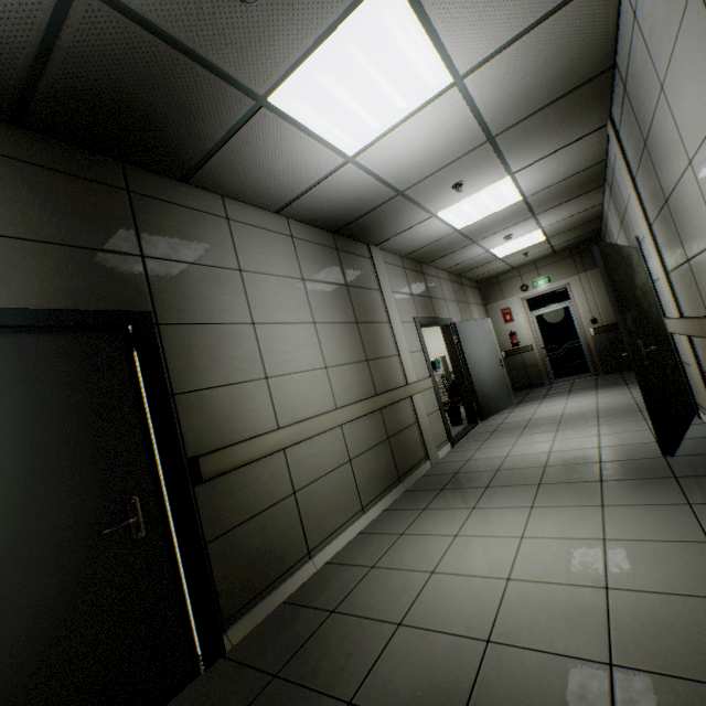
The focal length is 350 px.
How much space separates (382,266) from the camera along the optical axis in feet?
17.5

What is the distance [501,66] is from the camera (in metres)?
2.53

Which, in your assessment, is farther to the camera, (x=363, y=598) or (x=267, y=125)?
(x=267, y=125)

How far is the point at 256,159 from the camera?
2.80 meters

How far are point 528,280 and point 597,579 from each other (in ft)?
29.3

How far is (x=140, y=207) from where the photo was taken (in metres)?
2.51

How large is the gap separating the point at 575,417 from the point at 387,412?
318 centimetres

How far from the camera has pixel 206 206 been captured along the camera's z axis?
118 inches

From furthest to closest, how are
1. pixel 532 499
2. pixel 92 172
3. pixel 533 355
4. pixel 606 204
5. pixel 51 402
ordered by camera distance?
pixel 533 355, pixel 606 204, pixel 532 499, pixel 92 172, pixel 51 402

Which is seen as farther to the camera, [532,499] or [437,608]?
[532,499]

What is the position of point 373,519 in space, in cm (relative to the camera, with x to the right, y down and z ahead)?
(21, 170, 361)

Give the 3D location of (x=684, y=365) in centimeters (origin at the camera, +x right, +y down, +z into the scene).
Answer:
(376, 14, 401)

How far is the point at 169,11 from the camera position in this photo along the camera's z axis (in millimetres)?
1666

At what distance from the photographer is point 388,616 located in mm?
2090

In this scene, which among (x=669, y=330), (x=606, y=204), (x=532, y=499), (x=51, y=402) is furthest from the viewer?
(x=606, y=204)

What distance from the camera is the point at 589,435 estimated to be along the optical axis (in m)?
4.42

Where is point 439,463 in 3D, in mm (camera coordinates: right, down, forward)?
(1209, 1548, 4930)

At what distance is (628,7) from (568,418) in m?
4.86

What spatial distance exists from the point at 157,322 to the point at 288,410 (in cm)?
127

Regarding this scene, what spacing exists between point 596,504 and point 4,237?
419 cm

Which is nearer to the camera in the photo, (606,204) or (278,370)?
(278,370)

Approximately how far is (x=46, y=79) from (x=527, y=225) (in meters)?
6.51

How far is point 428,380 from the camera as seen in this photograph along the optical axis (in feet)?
18.1
